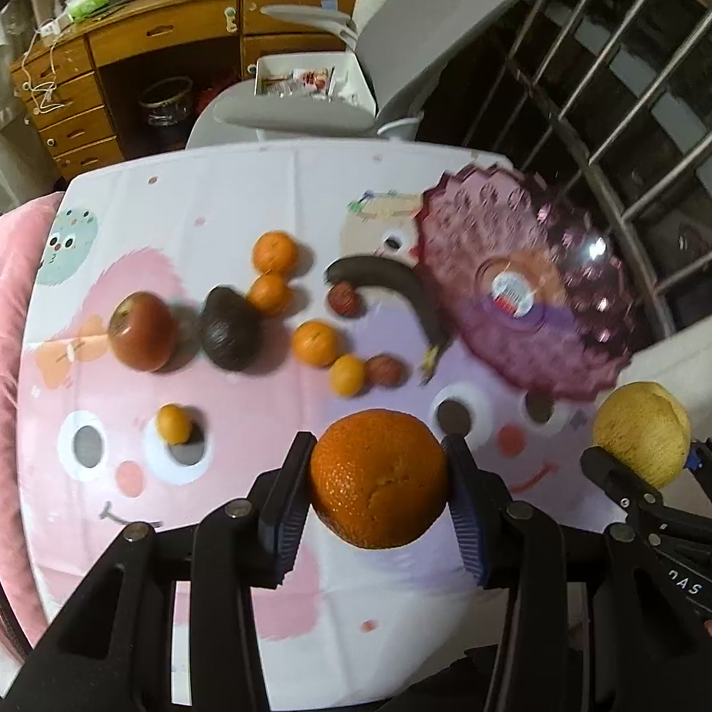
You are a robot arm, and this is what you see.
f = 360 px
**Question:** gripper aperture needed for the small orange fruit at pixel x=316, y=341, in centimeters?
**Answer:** 4.0 centimeters

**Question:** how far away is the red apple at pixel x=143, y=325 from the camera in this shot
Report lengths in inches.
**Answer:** 9.6 inches

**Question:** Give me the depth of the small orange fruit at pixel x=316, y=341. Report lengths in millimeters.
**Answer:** 288 millimeters

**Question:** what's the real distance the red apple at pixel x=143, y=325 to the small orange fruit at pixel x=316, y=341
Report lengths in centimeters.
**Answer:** 14.7 centimeters

